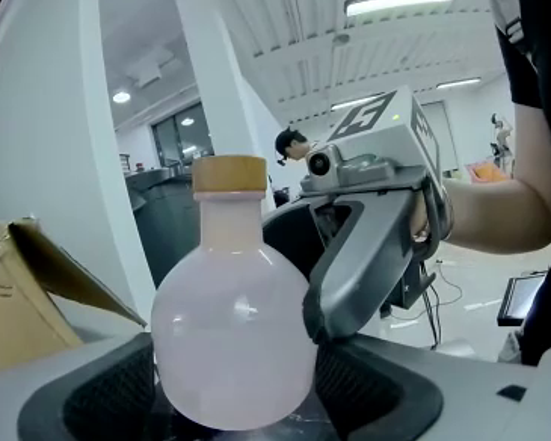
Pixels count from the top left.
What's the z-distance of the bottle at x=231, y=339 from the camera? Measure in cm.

The camera is 6.4 cm from the bottle at x=231, y=339.

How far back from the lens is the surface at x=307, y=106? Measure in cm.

That's 458.0 cm.

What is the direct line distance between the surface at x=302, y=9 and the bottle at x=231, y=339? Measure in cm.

Estimated: 295.8 cm.

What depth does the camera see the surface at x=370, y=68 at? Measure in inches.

Roughly 142.0 in.

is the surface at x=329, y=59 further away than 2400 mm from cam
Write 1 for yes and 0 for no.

1

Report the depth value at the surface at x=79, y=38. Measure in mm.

Depth: 422 mm.

